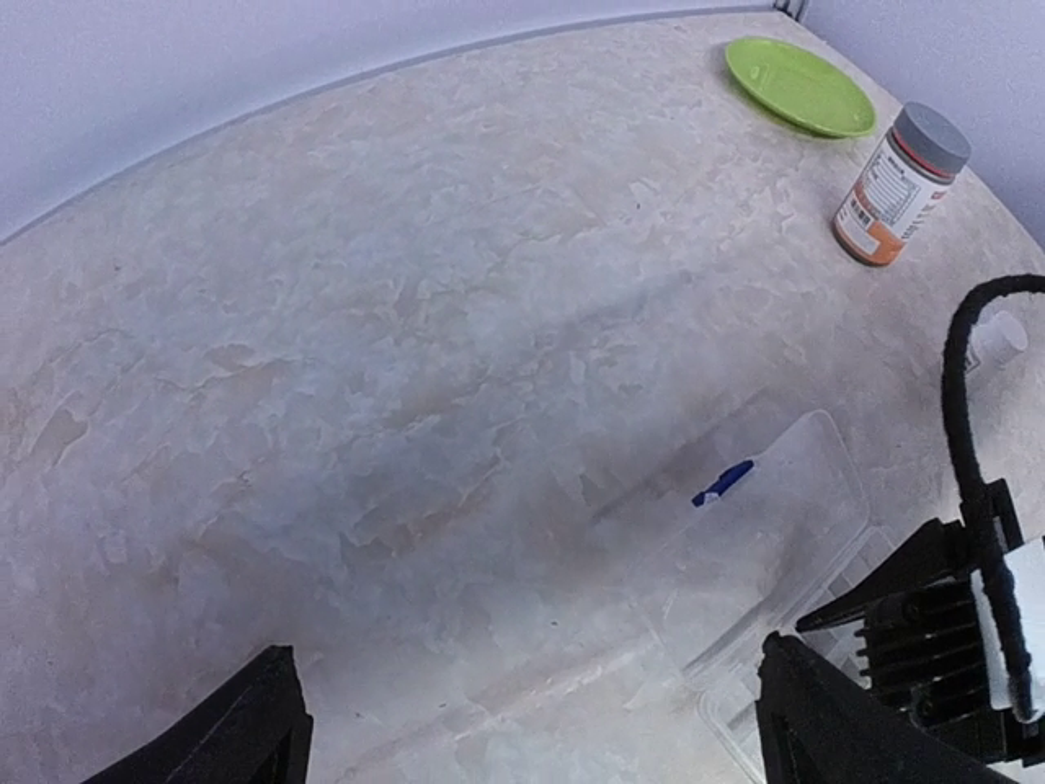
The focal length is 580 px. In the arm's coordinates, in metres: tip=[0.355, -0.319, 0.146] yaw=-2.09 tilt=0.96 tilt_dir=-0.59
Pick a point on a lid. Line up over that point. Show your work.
Lid: pixel (923, 129)
Where the gripper would land: (496, 682)
Error right in the image ≈ 0.235 m
Error up in the image ≈ 0.250 m
Image right, in the arm's axes = (cos(yaw), sin(yaw)) = (cos(-2.09), sin(-2.09)) = (-0.496, -0.868)
Image up, in the arm's axes = (-sin(yaw), cos(yaw)) = (0.868, -0.496)
Move = error right * image right + error up * image up = 0.235 * (-0.496, -0.868) + 0.250 * (0.868, -0.496) = (0.100, -0.328) m
New position = tip + move = (0.355, -0.319) + (0.100, -0.328) = (0.455, -0.647) m
Distance to move = sqrt(0.100^2 + (-0.328)^2) = 0.343 m
Lined up before moving (within 0.02 m)? 0.343 >= 0.02, so no
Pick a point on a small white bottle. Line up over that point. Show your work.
Small white bottle: pixel (1000, 338)
Where the gripper would land: (496, 682)
Error right in the image ≈ 0.288 m
Error up in the image ≈ 0.146 m
Image right, in the arm's axes = (cos(yaw), sin(yaw)) = (cos(-2.09), sin(-2.09)) = (-0.496, -0.868)
Image up, in the arm's axes = (-sin(yaw), cos(yaw)) = (0.868, -0.496)
Move = error right * image right + error up * image up = 0.288 * (-0.496, -0.868) + 0.146 * (0.868, -0.496) = (-0.016, -0.322) m
New position = tip + move = (0.355, -0.319) + (-0.016, -0.322) = (0.339, -0.641) m
Distance to move = sqrt((-0.016)^2 + (-0.322)^2) = 0.322 m
Lined up before moving (within 0.02 m)? 0.322 >= 0.02, so no
